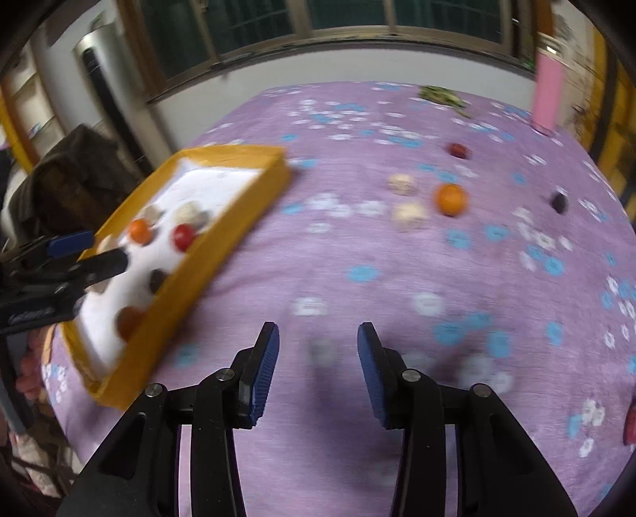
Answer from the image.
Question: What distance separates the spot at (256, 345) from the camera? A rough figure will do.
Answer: 4 in.

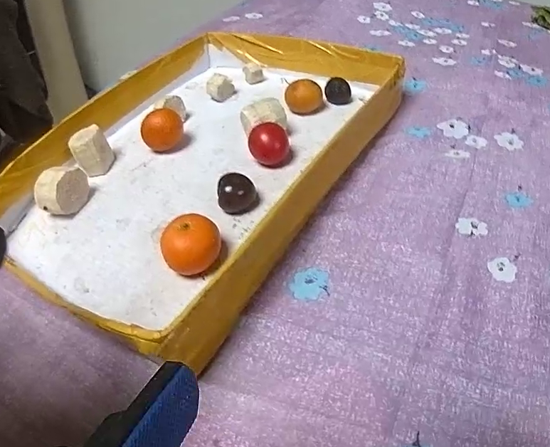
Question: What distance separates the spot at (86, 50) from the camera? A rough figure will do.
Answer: 76 in.

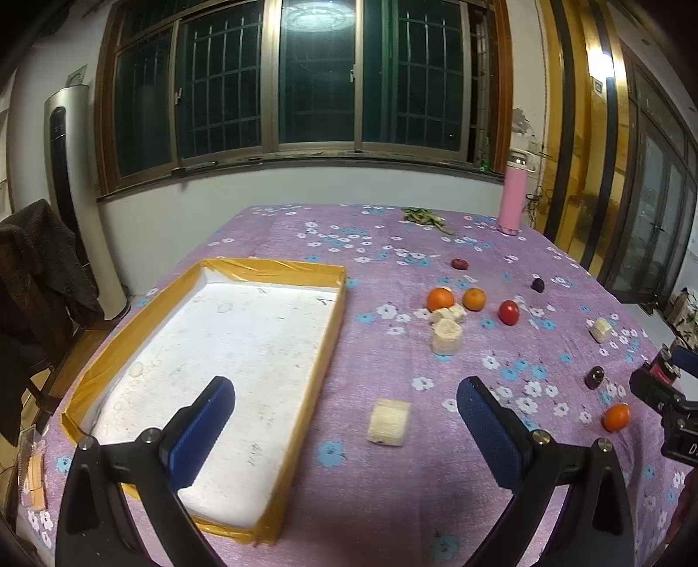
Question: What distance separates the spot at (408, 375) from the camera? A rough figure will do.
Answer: 9 in.

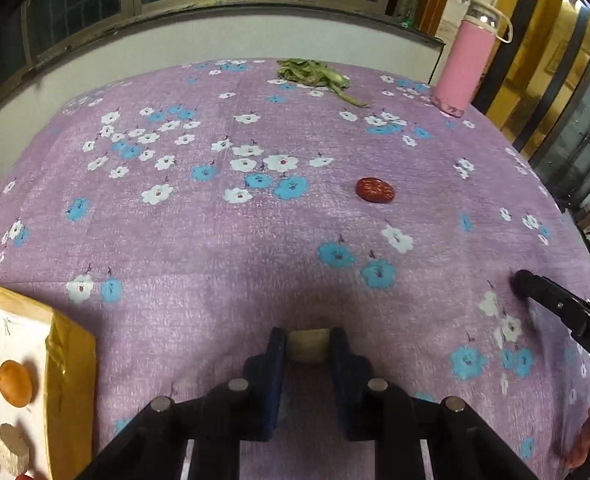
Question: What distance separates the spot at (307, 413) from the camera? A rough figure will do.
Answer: 4 in.

